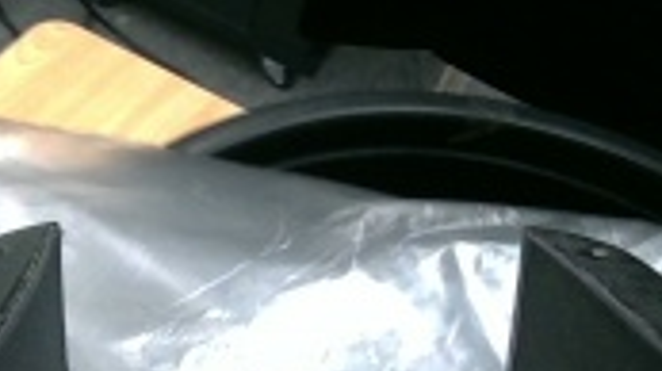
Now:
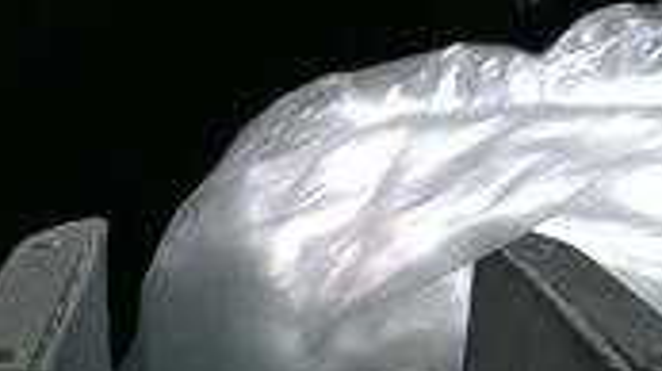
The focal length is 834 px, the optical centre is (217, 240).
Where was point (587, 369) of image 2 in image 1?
on the gripper
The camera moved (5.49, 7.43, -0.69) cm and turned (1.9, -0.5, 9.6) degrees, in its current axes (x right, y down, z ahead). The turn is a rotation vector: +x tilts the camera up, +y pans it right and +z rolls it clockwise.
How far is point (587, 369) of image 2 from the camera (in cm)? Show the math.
Match in image 1: it moves with the camera, so can't triangulate
Depth: about 7.4 cm
